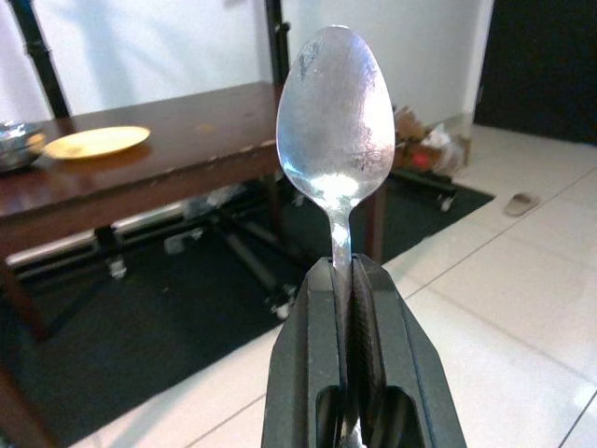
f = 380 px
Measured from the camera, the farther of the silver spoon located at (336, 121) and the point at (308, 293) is the silver spoon located at (336, 121).
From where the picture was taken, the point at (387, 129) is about 12 centimetres away.
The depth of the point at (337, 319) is 8 centimetres.
